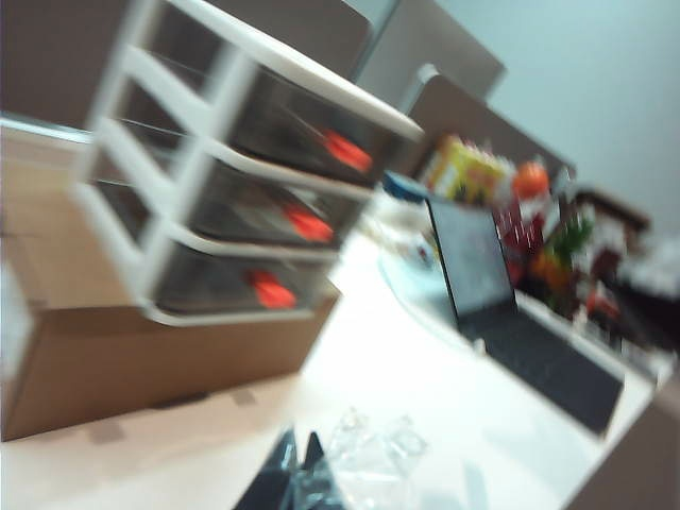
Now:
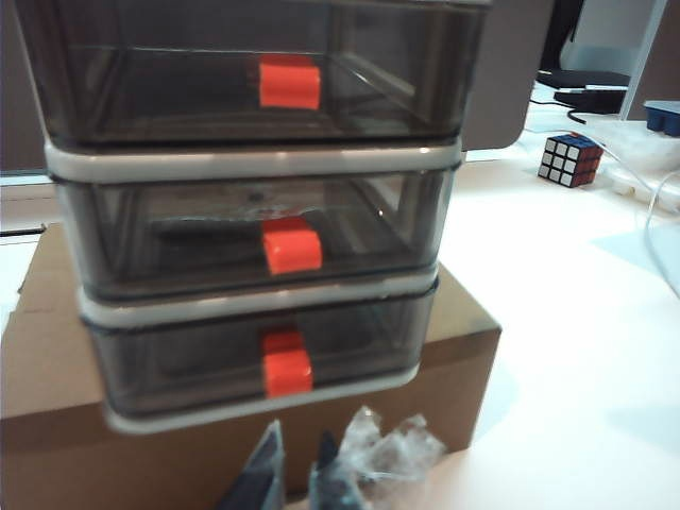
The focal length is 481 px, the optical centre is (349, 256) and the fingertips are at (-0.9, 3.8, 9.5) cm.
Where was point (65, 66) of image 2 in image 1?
[254, 107]
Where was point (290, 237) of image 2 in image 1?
[307, 219]
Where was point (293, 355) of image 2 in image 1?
[275, 287]
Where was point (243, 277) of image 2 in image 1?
[270, 238]
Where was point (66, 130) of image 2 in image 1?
[244, 142]
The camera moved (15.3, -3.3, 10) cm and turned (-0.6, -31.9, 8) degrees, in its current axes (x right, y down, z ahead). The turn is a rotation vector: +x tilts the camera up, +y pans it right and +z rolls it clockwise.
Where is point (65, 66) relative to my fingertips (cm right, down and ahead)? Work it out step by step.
Match in image 1: (254, 107)
Lens distortion: small
With the camera's turn undone = (254, 107) rotated by (0.6, 31.9, -8) degrees = (508, 91)
Shift in x = 508 - 65 = 443 px
Pixels from centre = 508 - 349 = 159 px
Depth = (focal length * move right - pixels from centre * move ahead) / shift = (481 * 15.3 - 159 * 10) / 443 = (7359.3 - 1590) / 443 = 5769.3 / 443 = 13.0 cm
Right of the camera = (x - centre x) * depth / focal length = (65 - 349) * 13.0 / 481 = -7.7 cm
Down from the camera = (y - centre y) * depth / focal length = (66 - 256) * 13.0 / 481 = -5.1 cm
Offset = (right, down, depth) - fingertips = (-7.7, -5.1, 13.0) - (-0.9, 3.8, 9.5) = (-6.8, -8.9, 3.5) cm
Between the fingers? no
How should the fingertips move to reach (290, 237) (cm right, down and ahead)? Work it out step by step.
Match in image 1: (307, 219)
Lens distortion: small
With the camera's turn undone = (307, 219) rotated by (0.6, 31.9, -8) degrees = (586, 196)
Shift in x = 586 - 290 = 296 px
Pixels from centre = 586 - 349 = 237 px
Depth = (focal length * move right - pixels from centre * move ahead) / shift = (481 * 15.3 - 237 * 10) / 296 = (7359.3 - 2370) / 296 = 4989.3 / 296 = 16.9 cm
Right of the camera = (x - centre x) * depth / focal length = (290 - 349) * 16.9 / 481 = -2.1 cm
Down from the camera = (y - centre y) * depth / focal length = (237 - 256) * 16.9 / 481 = -0.7 cm
Offset = (right, down, depth) - fingertips = (-2.1, -0.7, 16.9) - (-0.9, 3.8, 9.5) = (-1.2, -4.5, 7.4) cm
Between the fingers? no
